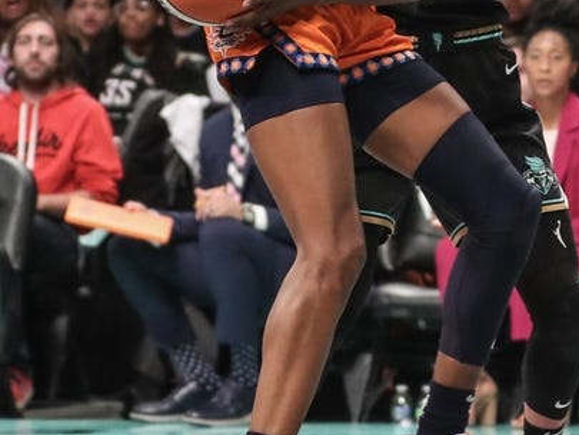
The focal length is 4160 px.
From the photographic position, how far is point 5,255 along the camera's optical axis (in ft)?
55.5

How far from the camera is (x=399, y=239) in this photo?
17.3 meters

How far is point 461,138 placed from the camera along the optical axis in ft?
26.9

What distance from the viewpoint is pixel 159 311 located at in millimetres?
17056

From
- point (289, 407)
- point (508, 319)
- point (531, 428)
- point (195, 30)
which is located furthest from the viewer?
point (195, 30)

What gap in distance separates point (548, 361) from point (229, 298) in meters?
7.30

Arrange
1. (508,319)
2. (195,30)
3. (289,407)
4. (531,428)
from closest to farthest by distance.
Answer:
(289,407) < (531,428) < (508,319) < (195,30)

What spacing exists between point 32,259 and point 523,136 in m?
7.89

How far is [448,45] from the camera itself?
9.77 m

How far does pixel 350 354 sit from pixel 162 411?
2.75 feet

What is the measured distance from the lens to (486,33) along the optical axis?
984 cm

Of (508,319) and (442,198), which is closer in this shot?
(442,198)

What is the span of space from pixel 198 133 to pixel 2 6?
172 centimetres

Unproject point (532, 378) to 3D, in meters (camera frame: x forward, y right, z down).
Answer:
(9.31, 0.54, 0.36)

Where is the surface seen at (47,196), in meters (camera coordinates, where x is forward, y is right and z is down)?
(17.50, -1.01, -0.09)

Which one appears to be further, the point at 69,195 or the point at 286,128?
the point at 69,195

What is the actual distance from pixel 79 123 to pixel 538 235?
8440 millimetres

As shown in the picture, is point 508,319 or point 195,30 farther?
point 195,30

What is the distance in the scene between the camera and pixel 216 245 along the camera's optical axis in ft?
54.5

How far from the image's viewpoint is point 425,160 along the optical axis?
26.9ft

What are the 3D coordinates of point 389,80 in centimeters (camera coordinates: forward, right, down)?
(822, 20, -27)

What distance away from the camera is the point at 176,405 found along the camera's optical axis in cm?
1675

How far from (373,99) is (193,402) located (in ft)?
28.3
